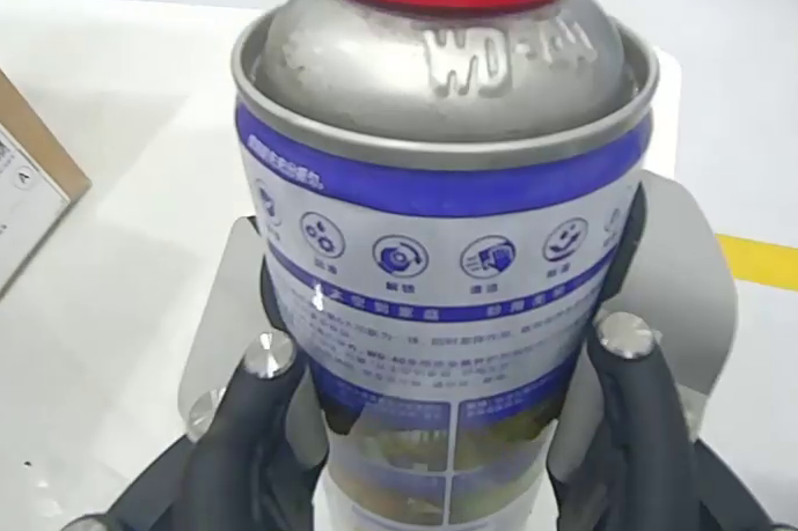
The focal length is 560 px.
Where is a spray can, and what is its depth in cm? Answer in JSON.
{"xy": [445, 112], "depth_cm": 6.3}
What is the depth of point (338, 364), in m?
0.085
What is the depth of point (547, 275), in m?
0.074
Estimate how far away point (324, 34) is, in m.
0.067
